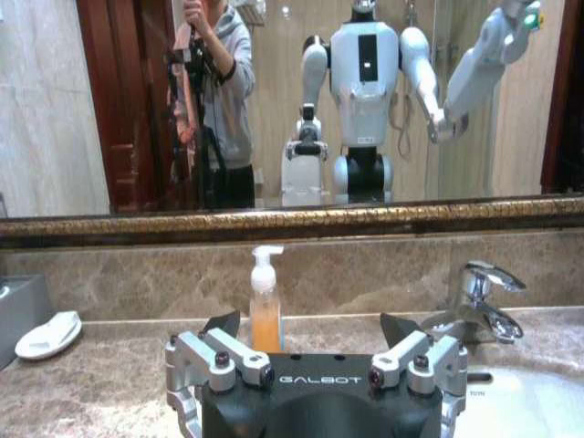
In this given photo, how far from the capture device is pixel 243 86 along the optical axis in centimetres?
119.5

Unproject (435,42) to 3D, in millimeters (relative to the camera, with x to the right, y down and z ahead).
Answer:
(1046, -1003, 2143)

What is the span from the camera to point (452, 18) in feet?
6.99

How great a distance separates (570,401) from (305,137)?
0.66 m

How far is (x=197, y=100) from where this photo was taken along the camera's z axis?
3.969ft

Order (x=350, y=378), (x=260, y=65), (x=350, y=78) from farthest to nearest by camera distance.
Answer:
(x=260, y=65), (x=350, y=78), (x=350, y=378)

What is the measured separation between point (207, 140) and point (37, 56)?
573 millimetres

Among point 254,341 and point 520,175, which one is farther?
point 520,175

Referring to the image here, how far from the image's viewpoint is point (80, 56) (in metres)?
0.89

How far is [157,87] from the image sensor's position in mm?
1495

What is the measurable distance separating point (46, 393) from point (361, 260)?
0.47 meters

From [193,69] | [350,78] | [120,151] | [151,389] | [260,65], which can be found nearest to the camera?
[151,389]

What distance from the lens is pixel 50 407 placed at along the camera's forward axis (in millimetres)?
373

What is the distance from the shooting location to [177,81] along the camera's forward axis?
4.008ft

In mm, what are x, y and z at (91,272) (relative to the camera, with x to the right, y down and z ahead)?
(-355, 65, 507)

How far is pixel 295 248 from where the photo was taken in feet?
1.60

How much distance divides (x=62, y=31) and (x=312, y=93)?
2.410ft

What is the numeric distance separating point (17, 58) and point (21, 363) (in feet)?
1.94

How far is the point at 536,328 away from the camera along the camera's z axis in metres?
0.44

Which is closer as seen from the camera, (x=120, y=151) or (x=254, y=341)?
(x=254, y=341)

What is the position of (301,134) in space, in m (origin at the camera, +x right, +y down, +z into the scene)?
(0.019, -0.185, 0.817)

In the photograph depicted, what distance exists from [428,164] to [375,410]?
7.611 ft

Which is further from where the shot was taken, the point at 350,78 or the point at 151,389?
the point at 350,78
